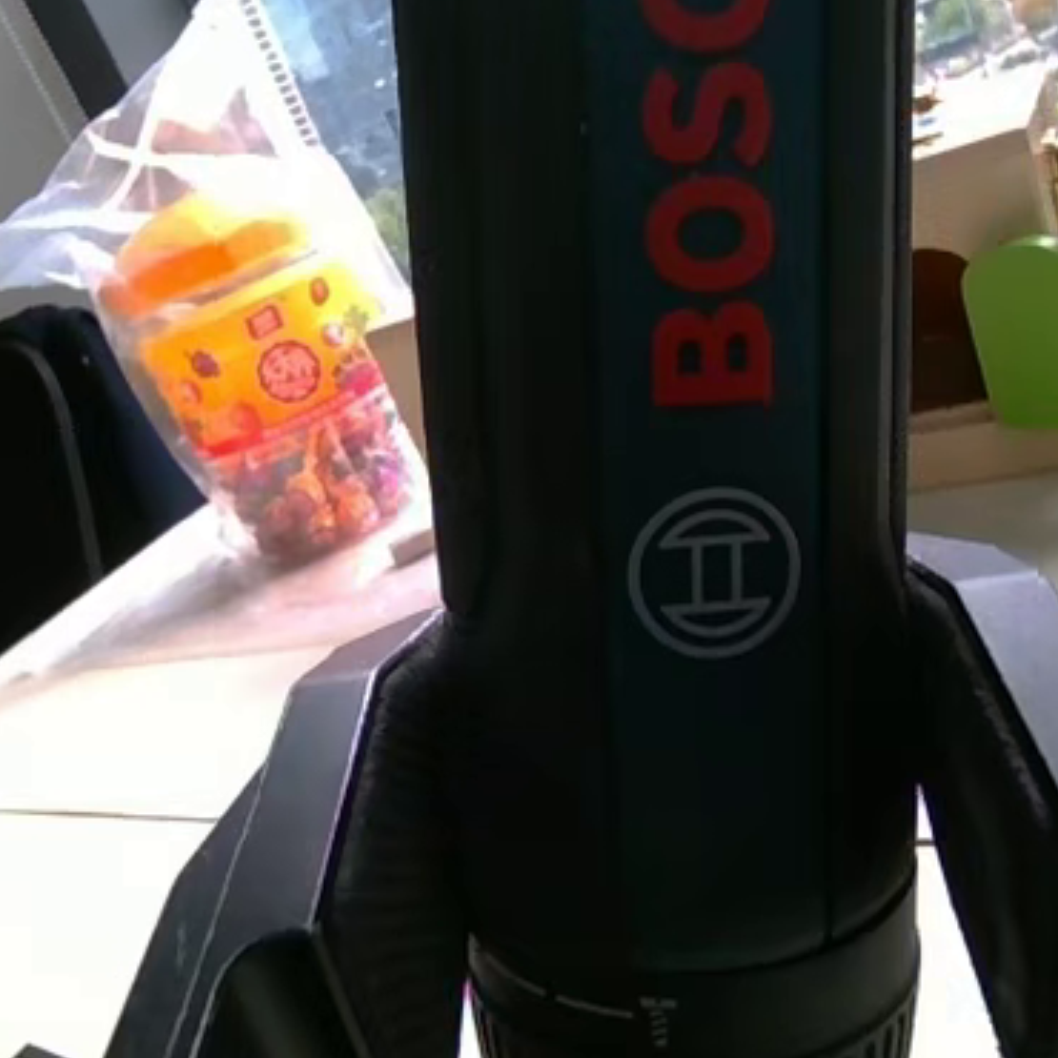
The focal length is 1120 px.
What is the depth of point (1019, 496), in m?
0.36
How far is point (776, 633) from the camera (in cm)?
7.2
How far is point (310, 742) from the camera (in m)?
0.07
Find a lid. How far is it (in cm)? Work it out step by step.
Pixel: (195, 244)
Endpoints: (115, 274), (276, 214)
Size in the image = √((276 - 115)² + (274 - 214)²) = 172 px
Physical size ≈ 8.8 cm
Distance from the camera = focal length · physical size / size in the image = 1120 · 8.8 / 172 = 57.3 cm
